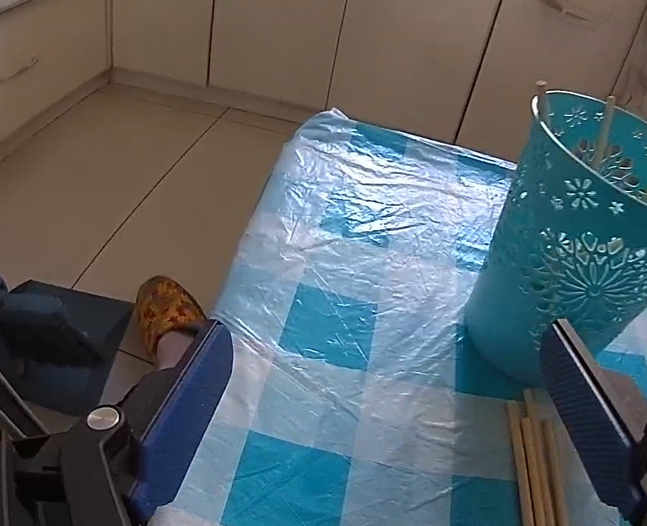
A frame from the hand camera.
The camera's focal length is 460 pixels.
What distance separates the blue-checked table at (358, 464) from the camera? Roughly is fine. It's about 23 cm away.
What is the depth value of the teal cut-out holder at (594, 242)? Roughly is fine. I'd say 18 cm.
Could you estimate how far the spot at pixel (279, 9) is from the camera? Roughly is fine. The camera is 105 cm from the spot at pixel (279, 9).
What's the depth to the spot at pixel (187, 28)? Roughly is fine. It's roughly 113 cm from the lens.
